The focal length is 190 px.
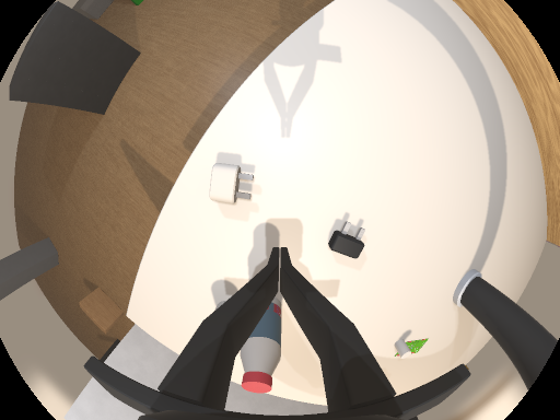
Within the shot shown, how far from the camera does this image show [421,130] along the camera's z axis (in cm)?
20.2

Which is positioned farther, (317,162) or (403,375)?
(403,375)

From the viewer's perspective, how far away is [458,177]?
0.700 feet

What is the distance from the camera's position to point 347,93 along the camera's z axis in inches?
7.78

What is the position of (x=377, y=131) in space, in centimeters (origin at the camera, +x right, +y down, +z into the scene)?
(12.4, -9.9, 20.7)

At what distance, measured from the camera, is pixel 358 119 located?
8.05 inches

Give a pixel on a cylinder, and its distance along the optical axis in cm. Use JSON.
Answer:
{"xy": [403, 349], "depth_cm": 25.8}

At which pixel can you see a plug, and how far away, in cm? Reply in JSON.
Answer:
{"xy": [228, 183], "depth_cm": 20.4}

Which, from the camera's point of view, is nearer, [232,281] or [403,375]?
[232,281]

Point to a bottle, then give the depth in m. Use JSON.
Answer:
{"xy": [263, 351], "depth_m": 0.159}

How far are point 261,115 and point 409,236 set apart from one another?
26.2cm

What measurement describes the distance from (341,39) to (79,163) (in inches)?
72.62

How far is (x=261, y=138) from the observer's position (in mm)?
213

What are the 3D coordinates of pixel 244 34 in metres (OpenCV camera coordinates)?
(-0.198, -0.977, 0.734)

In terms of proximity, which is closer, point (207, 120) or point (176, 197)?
point (176, 197)

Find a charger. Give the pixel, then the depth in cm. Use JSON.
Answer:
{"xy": [347, 242], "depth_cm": 21.8}

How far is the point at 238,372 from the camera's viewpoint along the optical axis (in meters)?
0.31

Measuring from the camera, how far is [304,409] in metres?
0.48

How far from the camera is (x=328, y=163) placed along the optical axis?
217 millimetres

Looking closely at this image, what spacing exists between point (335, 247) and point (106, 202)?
4.856ft

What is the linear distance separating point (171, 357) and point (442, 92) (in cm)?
95.8
